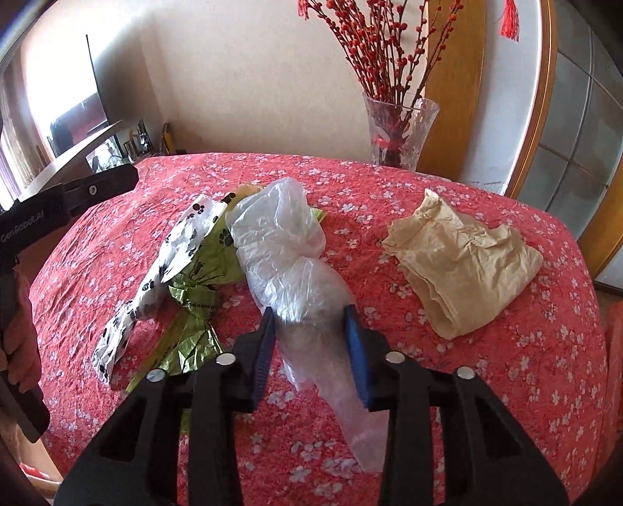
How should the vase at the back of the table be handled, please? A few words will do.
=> Gently and upright, as it may break or tip.
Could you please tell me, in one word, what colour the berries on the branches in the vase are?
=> Red
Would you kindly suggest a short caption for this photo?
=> Crumpled bags on a floral tablecloth
The crumpled green bag seen at (194, 308) closer than 12 inches to the lens?
=> yep
